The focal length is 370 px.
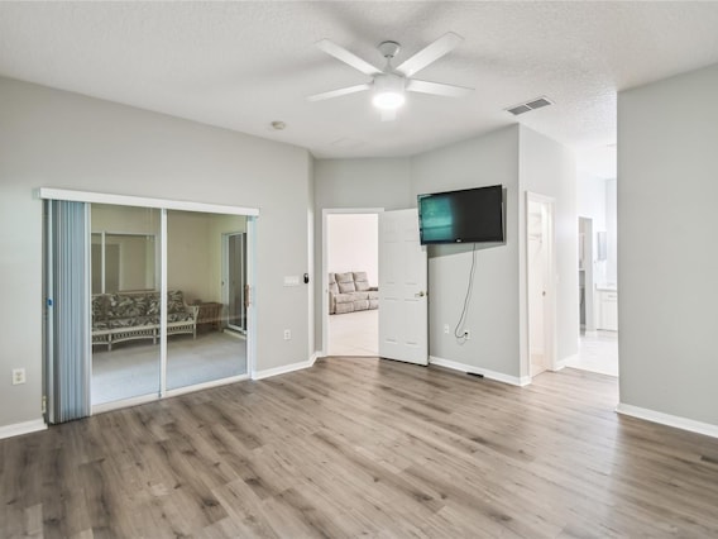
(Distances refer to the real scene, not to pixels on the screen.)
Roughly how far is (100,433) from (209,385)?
1161mm

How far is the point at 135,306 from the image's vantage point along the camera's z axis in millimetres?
3787

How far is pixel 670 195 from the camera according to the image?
9.84 ft

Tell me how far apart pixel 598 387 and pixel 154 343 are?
4.68 metres

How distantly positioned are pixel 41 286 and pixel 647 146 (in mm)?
5294

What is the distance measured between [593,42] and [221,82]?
285 cm

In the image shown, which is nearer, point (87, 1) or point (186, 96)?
point (87, 1)

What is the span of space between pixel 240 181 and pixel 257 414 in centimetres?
255

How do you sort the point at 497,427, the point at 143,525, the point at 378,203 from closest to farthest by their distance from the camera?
the point at 143,525 < the point at 497,427 < the point at 378,203

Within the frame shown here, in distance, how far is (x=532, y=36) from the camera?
243 cm

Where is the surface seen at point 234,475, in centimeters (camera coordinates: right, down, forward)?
(-80, 132, 244)

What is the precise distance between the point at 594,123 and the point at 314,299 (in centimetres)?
406

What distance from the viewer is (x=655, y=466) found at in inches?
93.5

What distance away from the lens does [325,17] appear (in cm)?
230

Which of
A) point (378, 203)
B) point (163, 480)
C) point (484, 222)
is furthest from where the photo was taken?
point (378, 203)

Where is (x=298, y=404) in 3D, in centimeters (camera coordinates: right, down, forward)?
(-57, 131, 364)

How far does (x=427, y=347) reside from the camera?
16.4ft

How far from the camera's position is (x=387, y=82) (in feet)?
8.17

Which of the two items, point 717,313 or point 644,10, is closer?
point 644,10

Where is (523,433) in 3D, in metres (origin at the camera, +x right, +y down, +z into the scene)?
(1.31, 1.30, 2.91)

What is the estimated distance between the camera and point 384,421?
125 inches

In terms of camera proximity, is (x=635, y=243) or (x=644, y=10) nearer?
(x=644, y=10)

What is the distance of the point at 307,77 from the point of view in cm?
306
